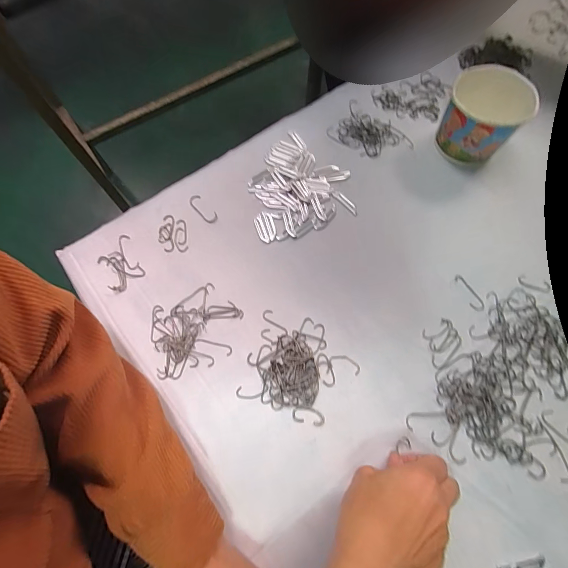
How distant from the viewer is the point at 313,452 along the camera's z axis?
0.318 meters

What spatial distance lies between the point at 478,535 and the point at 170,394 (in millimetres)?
313

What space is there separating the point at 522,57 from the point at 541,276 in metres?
0.363

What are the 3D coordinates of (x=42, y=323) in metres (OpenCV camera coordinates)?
(-0.189, 0.031, 0.258)

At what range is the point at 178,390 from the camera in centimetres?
34.1

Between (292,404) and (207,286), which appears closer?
(292,404)

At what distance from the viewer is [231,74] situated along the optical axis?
1140 millimetres

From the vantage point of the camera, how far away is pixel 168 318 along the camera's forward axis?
1.208 ft

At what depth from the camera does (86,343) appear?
30.0cm

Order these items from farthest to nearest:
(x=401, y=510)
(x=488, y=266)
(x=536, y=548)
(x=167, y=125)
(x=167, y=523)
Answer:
(x=167, y=125), (x=488, y=266), (x=536, y=548), (x=167, y=523), (x=401, y=510)

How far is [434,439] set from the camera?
1.047ft

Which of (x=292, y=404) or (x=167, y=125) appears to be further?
(x=167, y=125)

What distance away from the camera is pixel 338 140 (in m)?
0.456

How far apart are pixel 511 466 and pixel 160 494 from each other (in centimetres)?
31.4

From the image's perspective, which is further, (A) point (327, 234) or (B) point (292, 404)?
(A) point (327, 234)

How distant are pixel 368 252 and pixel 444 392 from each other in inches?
6.67

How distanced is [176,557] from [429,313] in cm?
32.0

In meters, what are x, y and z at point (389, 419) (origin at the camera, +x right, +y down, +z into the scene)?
(0.104, 0.134, 0.327)

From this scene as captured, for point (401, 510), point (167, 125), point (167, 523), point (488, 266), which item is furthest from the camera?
point (167, 125)

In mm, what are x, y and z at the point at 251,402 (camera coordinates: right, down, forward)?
(-33, 121, 336)

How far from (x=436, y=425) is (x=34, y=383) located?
1.172 feet

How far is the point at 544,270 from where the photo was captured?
0.380 m

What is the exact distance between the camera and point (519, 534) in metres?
0.291
